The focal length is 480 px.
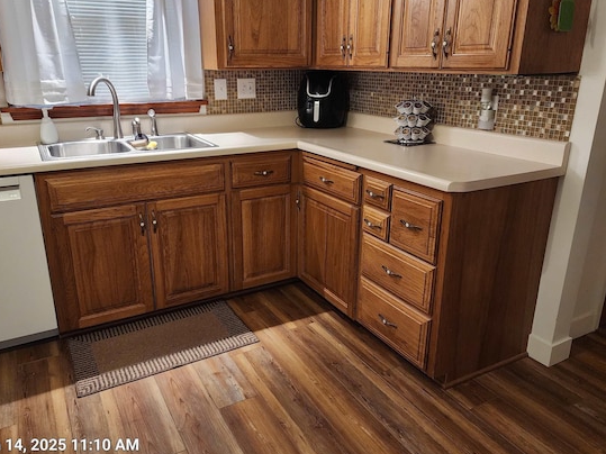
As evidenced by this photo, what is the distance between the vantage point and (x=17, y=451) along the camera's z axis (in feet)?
5.31

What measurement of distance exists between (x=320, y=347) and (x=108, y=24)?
1.99 m

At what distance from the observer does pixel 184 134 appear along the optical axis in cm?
274

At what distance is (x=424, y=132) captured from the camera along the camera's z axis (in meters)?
2.42

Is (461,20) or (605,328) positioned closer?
(461,20)

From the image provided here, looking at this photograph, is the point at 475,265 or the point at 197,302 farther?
the point at 197,302

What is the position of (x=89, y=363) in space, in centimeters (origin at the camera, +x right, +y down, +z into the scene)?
(-95, 61, 210)

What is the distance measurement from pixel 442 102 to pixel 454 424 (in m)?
1.51

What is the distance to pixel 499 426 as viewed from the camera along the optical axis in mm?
1810

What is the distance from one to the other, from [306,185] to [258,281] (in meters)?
0.61

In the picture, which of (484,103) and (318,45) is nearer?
(484,103)

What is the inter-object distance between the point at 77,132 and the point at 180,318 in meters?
1.15

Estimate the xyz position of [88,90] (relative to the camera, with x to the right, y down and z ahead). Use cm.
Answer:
(-113, -72, 247)

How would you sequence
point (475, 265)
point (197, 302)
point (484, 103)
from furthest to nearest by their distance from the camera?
point (197, 302) → point (484, 103) → point (475, 265)

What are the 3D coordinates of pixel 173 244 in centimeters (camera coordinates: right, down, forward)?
(-65, 9, 238)

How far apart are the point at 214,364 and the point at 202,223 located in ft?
2.33

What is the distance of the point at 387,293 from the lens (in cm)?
212

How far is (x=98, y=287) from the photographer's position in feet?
7.37

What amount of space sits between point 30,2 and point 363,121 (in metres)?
1.88

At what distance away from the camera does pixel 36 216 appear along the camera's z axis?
200cm

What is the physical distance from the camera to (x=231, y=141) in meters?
2.57

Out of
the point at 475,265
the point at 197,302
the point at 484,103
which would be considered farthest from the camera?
the point at 197,302

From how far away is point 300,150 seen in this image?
8.40 ft
